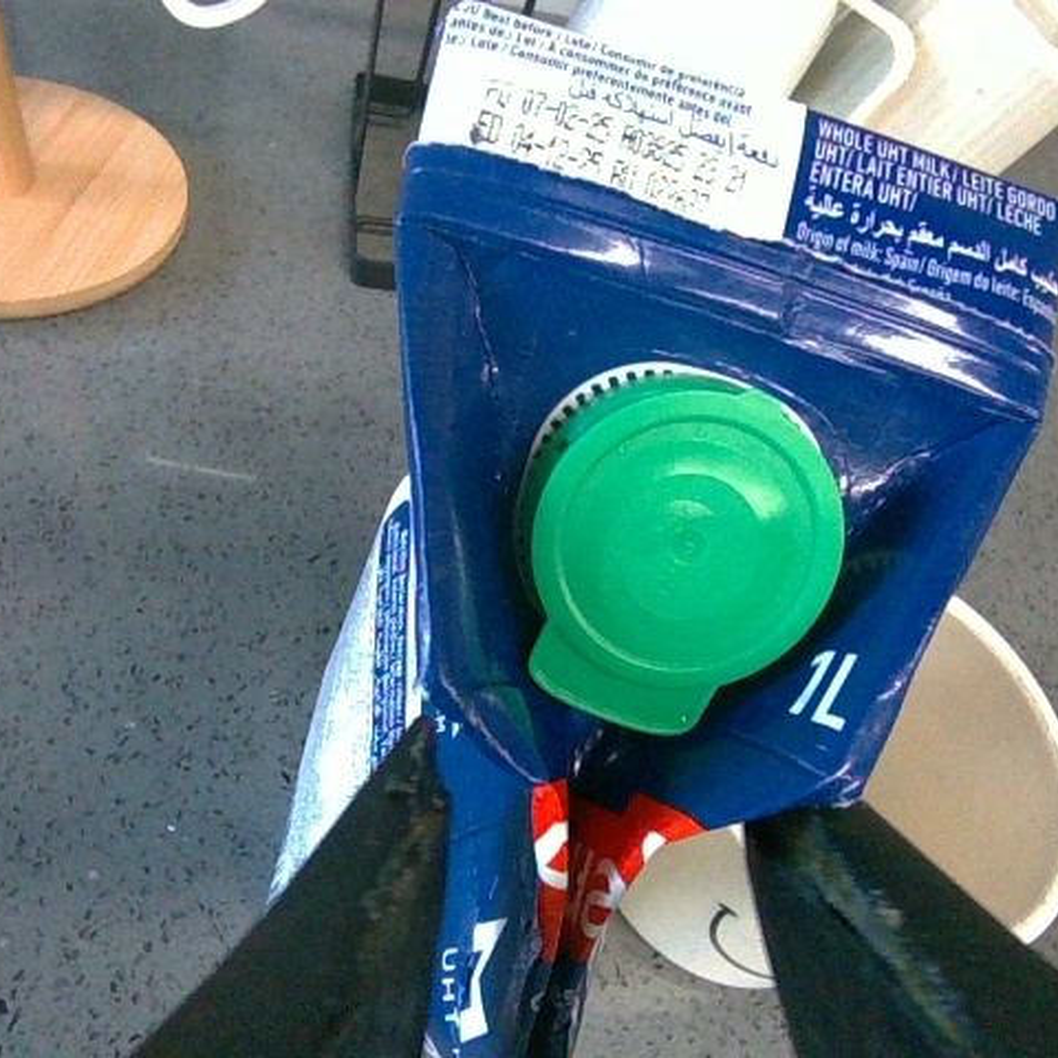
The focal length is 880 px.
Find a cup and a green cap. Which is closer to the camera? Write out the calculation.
Cup: pixel (975, 772), depth ≈ 21.6 cm
Green cap: pixel (684, 547), depth ≈ 7.9 cm
Comparison: 7.9 < 21.6
Closer to the camera: green cap
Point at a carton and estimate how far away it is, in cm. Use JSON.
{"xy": [675, 351], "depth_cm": 8.2}
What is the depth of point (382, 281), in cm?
36.2
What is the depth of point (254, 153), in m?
0.40
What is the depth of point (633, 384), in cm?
8.0
